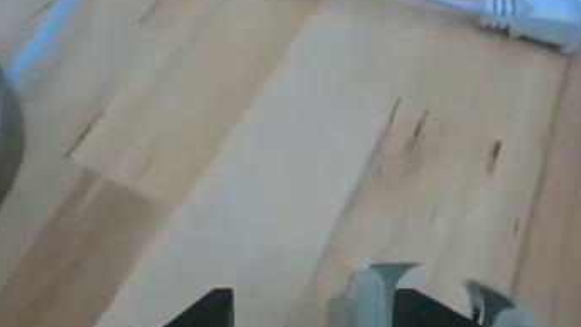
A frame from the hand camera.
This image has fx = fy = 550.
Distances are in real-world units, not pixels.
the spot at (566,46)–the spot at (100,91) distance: 6.9 inches
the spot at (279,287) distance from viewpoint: 5.9 inches
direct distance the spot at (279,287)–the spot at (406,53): 4.3 inches
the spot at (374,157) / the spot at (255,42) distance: 2.5 inches
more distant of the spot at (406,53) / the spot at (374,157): The spot at (406,53)
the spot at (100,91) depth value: 7.1 inches
